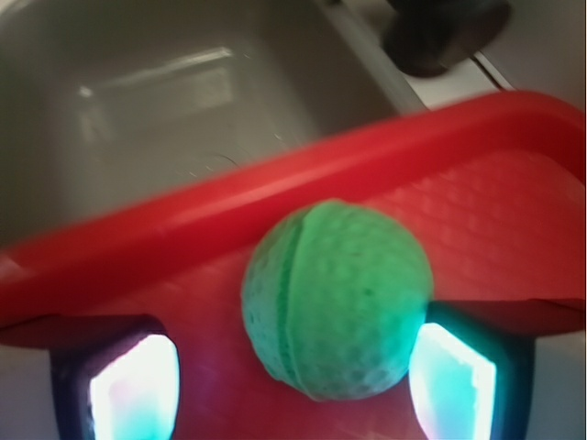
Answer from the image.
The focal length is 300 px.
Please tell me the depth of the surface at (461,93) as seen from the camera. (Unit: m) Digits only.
0.133
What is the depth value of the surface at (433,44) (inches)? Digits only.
4.7
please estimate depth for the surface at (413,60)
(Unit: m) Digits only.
0.130
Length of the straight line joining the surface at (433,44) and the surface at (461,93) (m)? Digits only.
0.028
